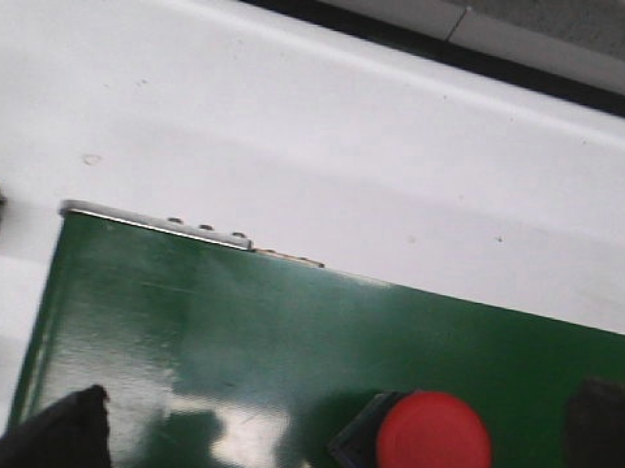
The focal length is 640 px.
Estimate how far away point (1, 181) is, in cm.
32.3
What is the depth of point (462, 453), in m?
0.19
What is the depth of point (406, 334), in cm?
28.2
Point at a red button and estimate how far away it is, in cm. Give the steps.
Pixel: (434, 441)
Edge pixels: (378, 453), (490, 453)
Apparent size = 490 − 378 = 112 px
Real size ≈ 3.4 cm
Depth = focal length × real size ÷ apparent size = 640 × 3.4 ÷ 112 = 19.4 cm
